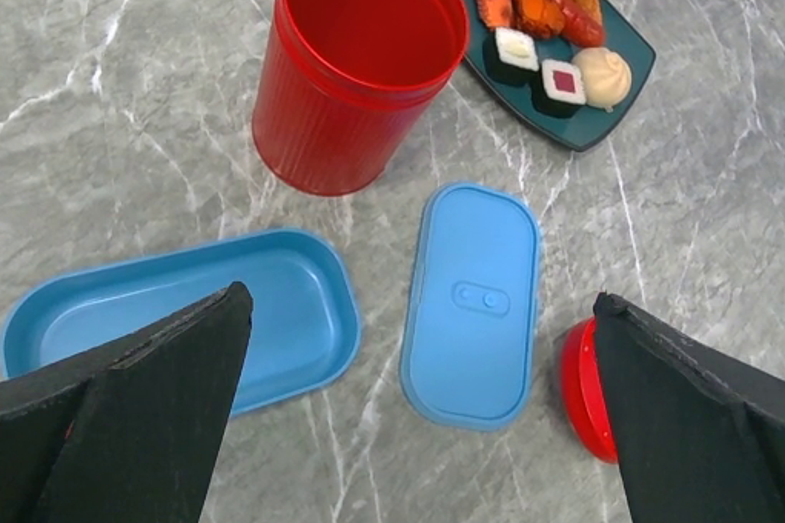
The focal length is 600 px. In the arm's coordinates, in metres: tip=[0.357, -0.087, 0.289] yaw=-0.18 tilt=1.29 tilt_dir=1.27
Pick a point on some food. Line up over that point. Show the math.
Food: pixel (607, 79)
Spot straight below the gripper: (281, 408)
Error right in the picture ≈ 0.245 m
Error up in the picture ≈ 0.288 m
Picture right, in the arm's axes = (cos(yaw), sin(yaw)) = (cos(-0.18), sin(-0.18)) = (0.984, -0.179)
Picture up, in the arm's axes = (-sin(yaw), cos(yaw)) = (0.179, 0.984)
Move = error right × picture right + error up × picture up = 0.245 × (0.984, -0.179) + 0.288 × (0.179, 0.984) = (0.293, 0.240) m
Goal = tip + move = (0.357, -0.087) + (0.293, 0.240) = (0.650, 0.153) m
Length of the move = √(0.293² + 0.240²) = 0.379 m
Lined up before the move (within 0.02 m)? 0.379 ≥ 0.02, so no
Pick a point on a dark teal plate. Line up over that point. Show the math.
Dark teal plate: pixel (579, 133)
Spot straight below the gripper: (281, 408)
Error right in the picture ≈ 0.228 m
Error up in the picture ≈ 0.243 m
Picture right, in the arm's axes = (cos(yaw), sin(yaw)) = (cos(-0.18), sin(-0.18)) = (0.984, -0.179)
Picture up, in the arm's axes = (-sin(yaw), cos(yaw)) = (0.179, 0.984)
Move = error right × picture right + error up × picture up = 0.228 × (0.984, -0.179) + 0.243 × (0.179, 0.984) = (0.268, 0.198) m
Goal = tip + move = (0.357, -0.087) + (0.268, 0.198) = (0.625, 0.111) m
Length of the move = √(0.268² + 0.198²) = 0.333 m
Lined up before the move (within 0.02 m)? 0.333 ≥ 0.02, so no
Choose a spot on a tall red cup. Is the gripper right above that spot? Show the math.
Tall red cup: pixel (369, 36)
Spot straight below the gripper: (281, 408)
Error right in the picture ≈ 0.020 m
Error up in the picture ≈ 0.230 m
Picture right, in the arm's axes = (cos(yaw), sin(yaw)) = (cos(-0.18), sin(-0.18)) = (0.984, -0.179)
Picture up, in the arm's axes = (-sin(yaw), cos(yaw)) = (0.179, 0.984)
Move = error right × picture right + error up × picture up = 0.020 × (0.984, -0.179) + 0.230 × (0.179, 0.984) = (0.061, 0.223) m
Goal = tip + move = (0.357, -0.087) + (0.061, 0.223) = (0.418, 0.136) m
Length of the move = √(0.061² + 0.223²) = 0.231 m
Lined up (within 0.02 m)? 0.231 ≥ 0.02, so no
